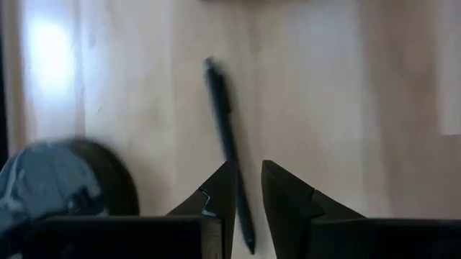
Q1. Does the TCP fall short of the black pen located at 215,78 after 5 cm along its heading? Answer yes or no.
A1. Yes

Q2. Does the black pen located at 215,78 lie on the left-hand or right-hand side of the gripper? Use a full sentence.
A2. Relative to my fingers, the black pen located at 215,78 is on my left.

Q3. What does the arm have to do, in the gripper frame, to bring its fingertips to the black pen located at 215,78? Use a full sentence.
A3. In the gripper's own frame, the offset from the fingertips to the black pen located at 215,78 is 2.3 cm to the left, 3.4 cm up and 7.9 cm forward.

